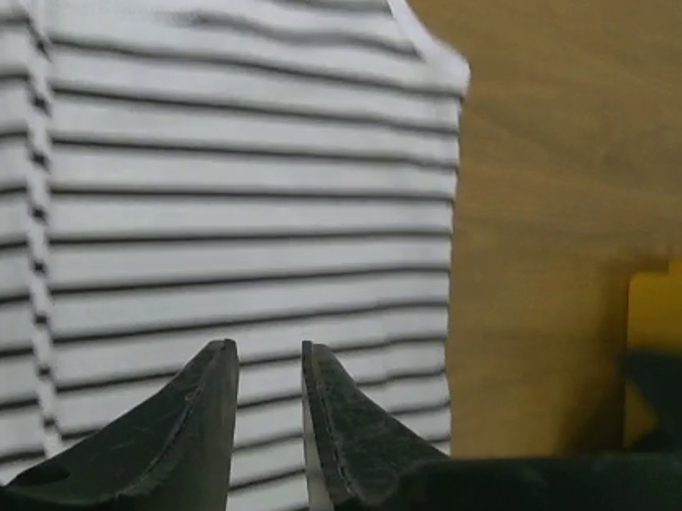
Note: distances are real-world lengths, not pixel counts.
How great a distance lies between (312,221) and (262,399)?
0.084m

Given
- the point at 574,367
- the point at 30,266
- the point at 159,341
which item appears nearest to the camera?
the point at 30,266

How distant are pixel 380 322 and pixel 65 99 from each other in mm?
176

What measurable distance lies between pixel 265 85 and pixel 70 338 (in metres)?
0.135

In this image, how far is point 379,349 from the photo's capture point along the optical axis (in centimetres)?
31.9

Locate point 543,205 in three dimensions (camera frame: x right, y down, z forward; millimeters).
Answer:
(120, -30, 392)

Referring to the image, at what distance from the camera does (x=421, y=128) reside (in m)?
0.333

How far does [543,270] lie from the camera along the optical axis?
1.290 ft

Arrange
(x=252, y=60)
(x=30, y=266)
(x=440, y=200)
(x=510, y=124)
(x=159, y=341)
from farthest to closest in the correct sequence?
(x=510, y=124) > (x=440, y=200) > (x=252, y=60) > (x=159, y=341) > (x=30, y=266)

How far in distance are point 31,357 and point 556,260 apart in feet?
0.998

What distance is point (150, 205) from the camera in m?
0.249

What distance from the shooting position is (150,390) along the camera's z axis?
24.8 centimetres

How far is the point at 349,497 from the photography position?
0.062m

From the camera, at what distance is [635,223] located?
0.451m

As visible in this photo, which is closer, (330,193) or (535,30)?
(330,193)

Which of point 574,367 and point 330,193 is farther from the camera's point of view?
point 574,367

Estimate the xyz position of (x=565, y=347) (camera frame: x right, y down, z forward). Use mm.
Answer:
(141, 59, 407)

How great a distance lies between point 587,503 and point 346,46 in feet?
0.963

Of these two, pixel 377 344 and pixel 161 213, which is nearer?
pixel 161 213

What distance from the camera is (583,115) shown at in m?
0.414

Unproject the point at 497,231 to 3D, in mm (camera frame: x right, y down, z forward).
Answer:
(88, -13, 369)

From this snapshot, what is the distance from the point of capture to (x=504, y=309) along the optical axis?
14.68 inches

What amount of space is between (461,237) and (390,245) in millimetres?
51
